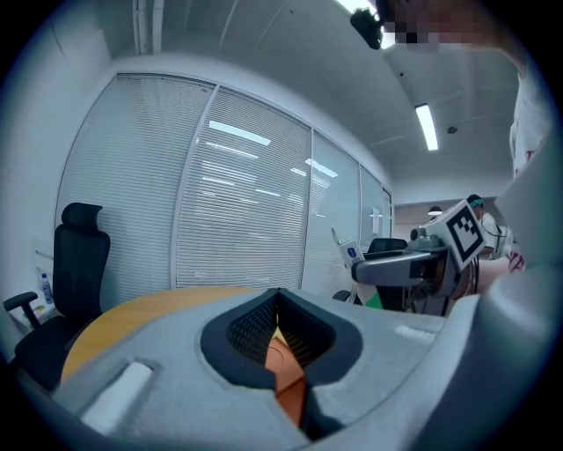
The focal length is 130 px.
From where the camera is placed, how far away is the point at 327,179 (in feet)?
4.943

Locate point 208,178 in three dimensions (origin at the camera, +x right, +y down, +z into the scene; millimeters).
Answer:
(-516, -329, 865)

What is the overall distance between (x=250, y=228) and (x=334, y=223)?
3.429 ft

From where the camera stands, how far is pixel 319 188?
1429 millimetres

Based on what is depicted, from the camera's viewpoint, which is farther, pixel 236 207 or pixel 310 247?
pixel 310 247

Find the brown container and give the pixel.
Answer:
(288, 391)

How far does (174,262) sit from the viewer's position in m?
0.731

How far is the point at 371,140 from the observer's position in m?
2.315

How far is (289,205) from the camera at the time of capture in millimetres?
1219

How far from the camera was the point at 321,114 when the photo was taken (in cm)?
152.4

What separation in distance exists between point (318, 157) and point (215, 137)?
111.4cm

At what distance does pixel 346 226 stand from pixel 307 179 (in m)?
0.861

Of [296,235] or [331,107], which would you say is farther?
[331,107]

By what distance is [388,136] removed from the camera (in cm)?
222.6

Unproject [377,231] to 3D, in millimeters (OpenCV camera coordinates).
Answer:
(1937, 147, 2299)

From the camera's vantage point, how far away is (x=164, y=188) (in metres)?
0.716

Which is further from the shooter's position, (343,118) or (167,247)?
(343,118)

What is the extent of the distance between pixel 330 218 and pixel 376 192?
1.651m
